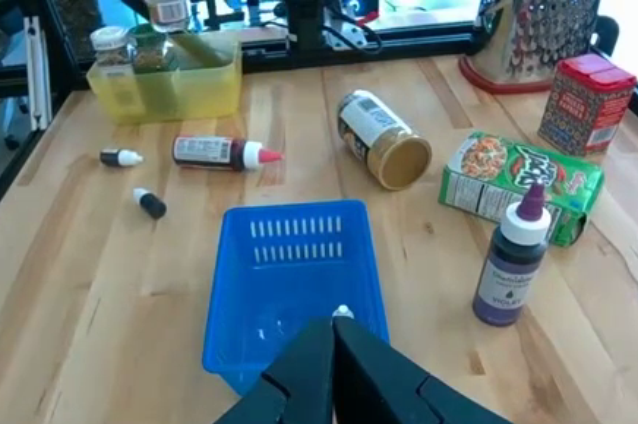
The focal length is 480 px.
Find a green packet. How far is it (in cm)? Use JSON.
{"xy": [496, 165], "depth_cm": 42.4}
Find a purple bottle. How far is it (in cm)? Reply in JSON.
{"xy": [520, 239], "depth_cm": 29.7}
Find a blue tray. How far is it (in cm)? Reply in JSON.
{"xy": [294, 258], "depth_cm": 41.0}
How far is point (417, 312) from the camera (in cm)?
37.0
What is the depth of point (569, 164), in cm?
41.9
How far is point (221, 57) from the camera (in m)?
0.639
